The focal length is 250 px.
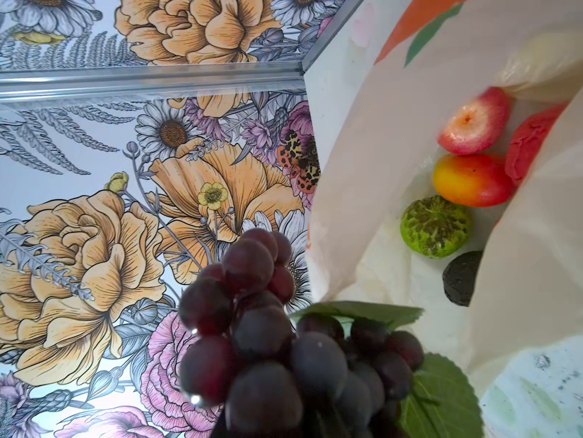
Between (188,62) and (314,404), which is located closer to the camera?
(314,404)

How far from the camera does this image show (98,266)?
17.84 inches

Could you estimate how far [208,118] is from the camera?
543 mm

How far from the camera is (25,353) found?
405 millimetres

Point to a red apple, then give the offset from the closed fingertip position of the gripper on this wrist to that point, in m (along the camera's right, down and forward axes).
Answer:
(473,121), offset (0.176, -0.139, 0.154)

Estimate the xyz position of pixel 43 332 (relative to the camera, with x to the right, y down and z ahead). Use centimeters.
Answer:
(-46.3, 19.6, 41.5)

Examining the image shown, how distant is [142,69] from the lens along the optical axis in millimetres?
465

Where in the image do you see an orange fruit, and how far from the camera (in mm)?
[471, 180], 259 mm

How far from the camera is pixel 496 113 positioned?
239 mm

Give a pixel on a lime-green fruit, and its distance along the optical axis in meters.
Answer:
(434, 226), 0.288 meters

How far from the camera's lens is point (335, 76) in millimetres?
474

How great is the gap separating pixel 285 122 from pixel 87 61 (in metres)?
0.40

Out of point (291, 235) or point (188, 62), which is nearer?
point (188, 62)

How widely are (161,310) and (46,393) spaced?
0.781 feet

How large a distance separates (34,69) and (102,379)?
54.1 cm

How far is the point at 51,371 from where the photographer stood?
42.0cm

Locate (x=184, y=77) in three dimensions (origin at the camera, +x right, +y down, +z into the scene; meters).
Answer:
(-0.223, -0.269, 0.504)

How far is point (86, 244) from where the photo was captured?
446mm

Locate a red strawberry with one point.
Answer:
(528, 143)

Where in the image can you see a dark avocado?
(462, 278)

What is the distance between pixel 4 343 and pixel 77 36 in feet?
1.65
